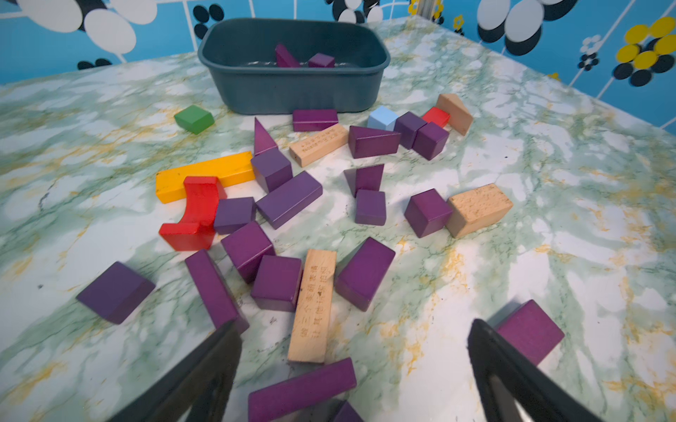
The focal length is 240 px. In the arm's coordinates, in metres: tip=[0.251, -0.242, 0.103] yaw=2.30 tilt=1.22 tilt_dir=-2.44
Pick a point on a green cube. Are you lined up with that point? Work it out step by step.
Green cube: at (193, 119)
Going straight down, the gripper lands at: (340, 363)
Error right in the picture: about -0.187 m
Error up in the picture: about 0.235 m
Picture right, in the arm's axes = (cos(yaw), sin(yaw)) = (cos(2.30), sin(2.30)) = (-0.666, 0.746)
Picture up, in the arm's axes = (-sin(yaw), cos(yaw)) = (-0.746, -0.666)
Move = error right * picture right + error up * picture up = -0.187 * (-0.666, 0.746) + 0.235 * (-0.746, -0.666) = (-0.051, -0.296) m
Target = tip + move = (0.251, -0.242) + (-0.051, -0.296) = (0.200, -0.538) m
Distance to move = sqrt((-0.051)^2 + (-0.296)^2) = 0.300 m
Lined up (within 0.02 m)? 0.300 >= 0.02, so no
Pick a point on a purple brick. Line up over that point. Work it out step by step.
Purple brick: at (118, 291)
Going straight down, the gripper lands at: (340, 363)
Error right in the picture: about -0.160 m
Error up in the picture: about 0.041 m
Picture right, in the arm's axes = (cos(yaw), sin(yaw)) = (cos(2.30), sin(2.30)) = (-0.666, 0.746)
Picture up, in the arm's axes = (-sin(yaw), cos(yaw)) = (-0.746, -0.666)
Move = error right * picture right + error up * picture up = -0.160 * (-0.666, 0.746) + 0.041 * (-0.746, -0.666) = (0.076, -0.147) m
Target = tip + move = (0.251, -0.242) + (0.076, -0.147) = (0.327, -0.389) m
Distance to move = sqrt(0.076^2 + (-0.147)^2) = 0.165 m
Lined up before the move (within 0.02 m)? 0.165 >= 0.02, so no
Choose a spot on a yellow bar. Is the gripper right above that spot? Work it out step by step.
Yellow bar: at (233, 170)
Going straight down, the gripper lands at: (340, 363)
Error right in the picture: about -0.116 m
Error up in the picture: about 0.158 m
Picture right, in the arm's axes = (cos(yaw), sin(yaw)) = (cos(2.30), sin(2.30)) = (-0.666, 0.746)
Picture up, in the arm's axes = (-sin(yaw), cos(yaw)) = (-0.746, -0.666)
Move = error right * picture right + error up * picture up = -0.116 * (-0.666, 0.746) + 0.158 * (-0.746, -0.666) = (-0.041, -0.192) m
Target = tip + move = (0.251, -0.242) + (-0.041, -0.192) = (0.210, -0.434) m
Distance to move = sqrt((-0.041)^2 + (-0.192)^2) = 0.196 m
Lined up (within 0.02 m)? 0.196 >= 0.02, so no
